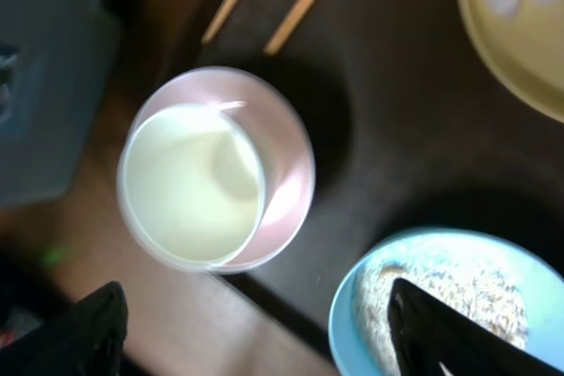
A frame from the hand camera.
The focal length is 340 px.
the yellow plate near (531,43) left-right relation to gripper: Right.
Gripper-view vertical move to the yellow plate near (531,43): Up.
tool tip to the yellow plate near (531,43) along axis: 0.12 m.
